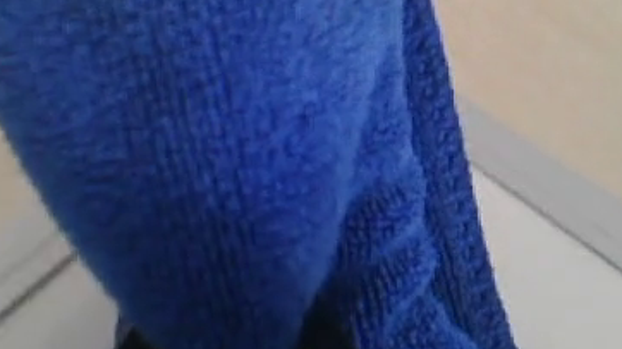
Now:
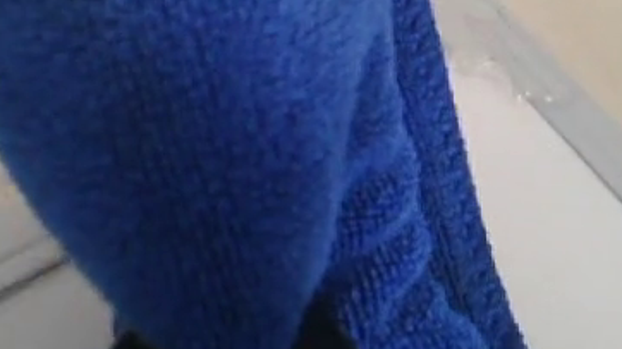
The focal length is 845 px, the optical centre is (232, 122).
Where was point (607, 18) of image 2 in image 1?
[463, 19]
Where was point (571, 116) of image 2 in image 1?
hidden
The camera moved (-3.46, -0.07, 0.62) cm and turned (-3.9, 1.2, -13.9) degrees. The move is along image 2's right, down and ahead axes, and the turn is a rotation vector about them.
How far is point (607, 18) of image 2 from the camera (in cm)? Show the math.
Same point in image 1: (463, 19)
Lens distortion: small
With the camera's turn undone = (463, 19) rotated by (3.9, -1.2, 13.9) degrees = (471, 18)
Parallax in x = 471 - 607 = -136 px
Pixels from centre = 471 - 232 = 239 px
Depth = (focal length * move right - pixels from centre * move ahead) / parallax = (845 * (-3.46) - 239 * 0.62) / (-136) = (-2923.7 - 148.18) / (-136) = -3071.88 / (-136) = 22.6 cm
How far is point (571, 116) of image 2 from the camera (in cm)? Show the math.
Same point in image 1: hidden, so can't triangulate
Estimated depth ≈ 20.2 cm
